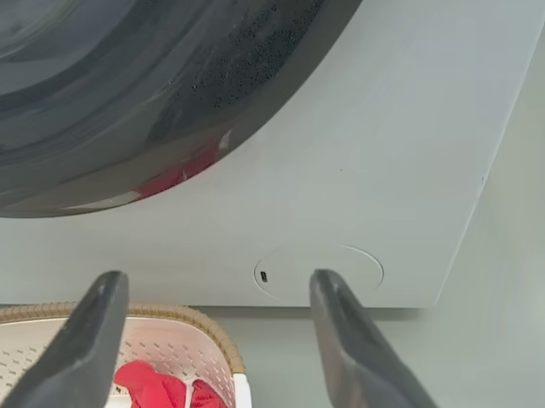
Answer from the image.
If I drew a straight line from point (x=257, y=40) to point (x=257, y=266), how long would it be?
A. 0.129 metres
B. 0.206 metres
B.
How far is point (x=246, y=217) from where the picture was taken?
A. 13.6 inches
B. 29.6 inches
A.
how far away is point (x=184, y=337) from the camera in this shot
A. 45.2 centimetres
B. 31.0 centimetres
B.
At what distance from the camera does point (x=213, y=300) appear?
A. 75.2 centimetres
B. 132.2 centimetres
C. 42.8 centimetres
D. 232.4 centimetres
C.
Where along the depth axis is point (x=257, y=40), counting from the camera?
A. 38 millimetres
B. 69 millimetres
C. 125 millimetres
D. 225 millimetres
D.
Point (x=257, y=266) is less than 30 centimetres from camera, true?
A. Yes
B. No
B.
